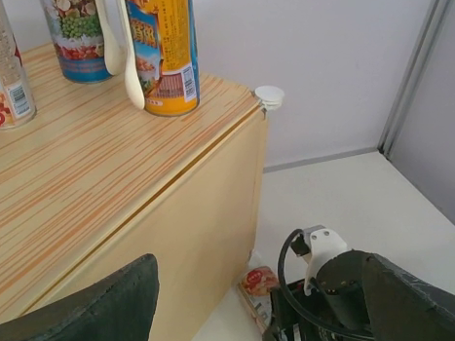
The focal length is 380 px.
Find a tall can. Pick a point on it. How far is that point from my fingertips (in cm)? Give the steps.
Where the fingertips would meet: pixel (259, 265), depth ≈ 14.9 cm
Tall can: pixel (161, 17), depth ≈ 33.6 cm
Forward = object depth - fingertip depth = 33.6 - 14.9 = 18.7 cm
Right of the fingertips ≈ -9.0 cm
Down from the fingertips ≈ -19.8 cm
Distance = √(forward² + right² + down²) = √(18.7² + (-9.0)² + (-19.8)²) = 28.7 cm
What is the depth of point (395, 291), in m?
0.113
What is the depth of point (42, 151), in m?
0.346
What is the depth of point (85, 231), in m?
0.280
